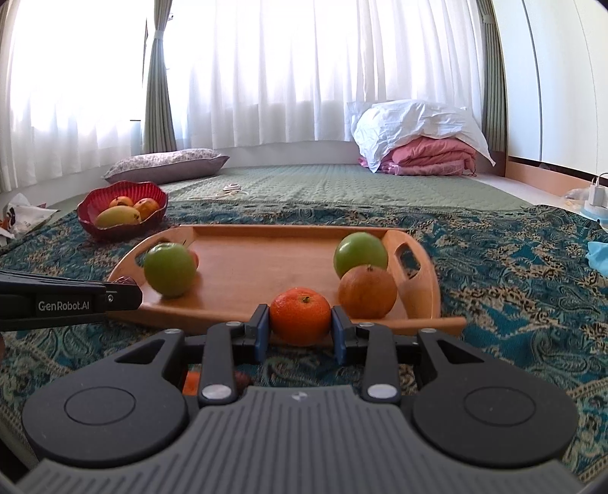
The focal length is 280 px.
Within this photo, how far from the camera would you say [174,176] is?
1.33m

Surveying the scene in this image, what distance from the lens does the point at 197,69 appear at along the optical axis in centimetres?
155.0

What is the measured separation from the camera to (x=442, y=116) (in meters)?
1.24

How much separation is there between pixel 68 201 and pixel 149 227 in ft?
2.98

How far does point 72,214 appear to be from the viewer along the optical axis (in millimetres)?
712

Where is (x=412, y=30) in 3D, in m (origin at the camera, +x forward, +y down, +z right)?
(1.325, -1.353, 0.705)

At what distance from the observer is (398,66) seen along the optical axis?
1.44 m

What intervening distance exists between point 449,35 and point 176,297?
2.03m

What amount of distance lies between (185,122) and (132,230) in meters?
1.52

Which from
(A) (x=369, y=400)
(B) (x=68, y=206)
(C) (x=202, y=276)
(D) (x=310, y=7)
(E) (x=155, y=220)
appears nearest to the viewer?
(A) (x=369, y=400)

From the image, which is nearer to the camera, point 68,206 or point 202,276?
point 202,276

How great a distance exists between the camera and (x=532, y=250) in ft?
1.13

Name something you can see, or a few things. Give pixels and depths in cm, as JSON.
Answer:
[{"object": "patterned blue blanket", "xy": [512, 274], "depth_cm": 30.7}, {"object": "wooden tray", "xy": [265, 250], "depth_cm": 40.2}]

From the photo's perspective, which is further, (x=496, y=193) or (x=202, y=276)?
(x=496, y=193)

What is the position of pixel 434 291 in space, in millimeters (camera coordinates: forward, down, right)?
(238, 45, 122)

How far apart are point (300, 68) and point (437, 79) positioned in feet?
2.86

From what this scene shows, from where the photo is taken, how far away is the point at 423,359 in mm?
77

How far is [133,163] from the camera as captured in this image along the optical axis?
1.25m
